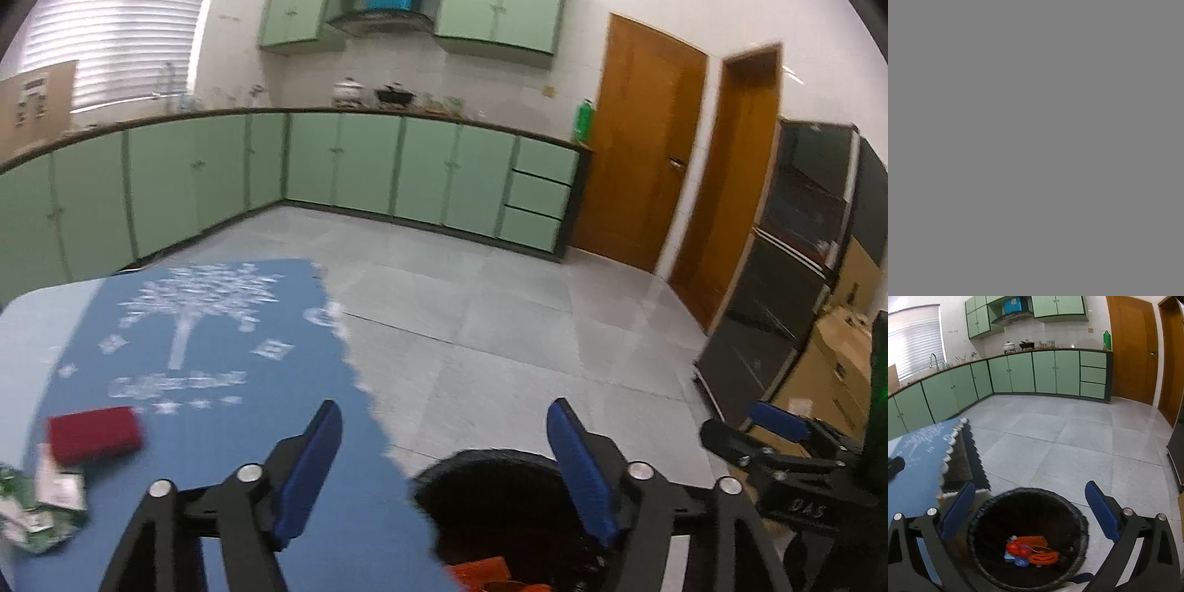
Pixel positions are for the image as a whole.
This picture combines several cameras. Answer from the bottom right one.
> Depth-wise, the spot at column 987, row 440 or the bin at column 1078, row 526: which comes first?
The bin at column 1078, row 526.
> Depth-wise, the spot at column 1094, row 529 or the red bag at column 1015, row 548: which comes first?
The red bag at column 1015, row 548.
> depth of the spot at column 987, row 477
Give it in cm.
88.8 cm.
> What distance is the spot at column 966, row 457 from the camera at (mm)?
598 mm.
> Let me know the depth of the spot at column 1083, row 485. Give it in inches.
30.4 in.
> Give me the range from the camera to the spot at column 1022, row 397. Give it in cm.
218.2 cm.
